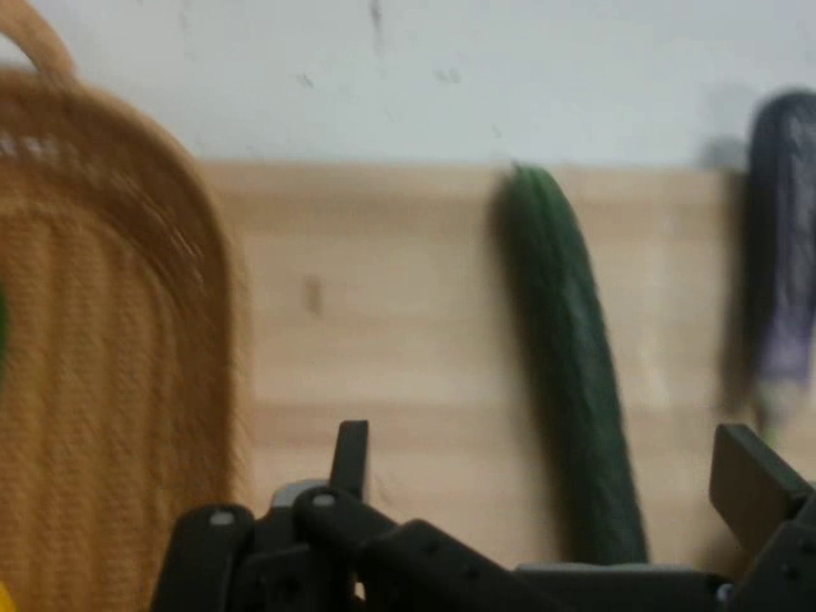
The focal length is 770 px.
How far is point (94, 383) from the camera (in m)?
0.39
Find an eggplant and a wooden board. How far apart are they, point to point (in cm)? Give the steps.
Eggplant: at (780, 255), depth ≈ 39.6 cm
Wooden board: at (371, 318), depth ≈ 40.9 cm
Difference in the image plane ≈ 21.1 cm
Depth difference = 40.9 - 39.6 = 1.3 cm
Total distance = sqrt(difference in the image plane^2 + depth difference^2) = sqrt(21.1^2 + 1.3^2) = 21.1 cm
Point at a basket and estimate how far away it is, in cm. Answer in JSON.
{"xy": [114, 384], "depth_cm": 38.7}
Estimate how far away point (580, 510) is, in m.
0.37
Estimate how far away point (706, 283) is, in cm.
42.3
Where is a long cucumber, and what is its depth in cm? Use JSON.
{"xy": [573, 370], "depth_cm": 38.0}
